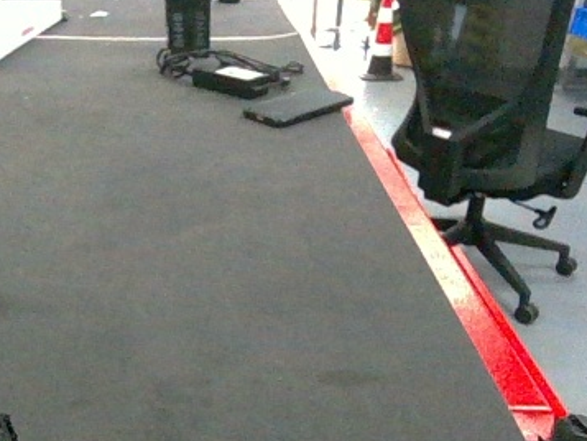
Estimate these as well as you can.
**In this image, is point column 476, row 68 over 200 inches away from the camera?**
no

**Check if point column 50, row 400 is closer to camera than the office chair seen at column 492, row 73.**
yes

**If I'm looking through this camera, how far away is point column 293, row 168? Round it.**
82 centimetres

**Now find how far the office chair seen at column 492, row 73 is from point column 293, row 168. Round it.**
113 centimetres

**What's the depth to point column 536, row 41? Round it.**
168 centimetres

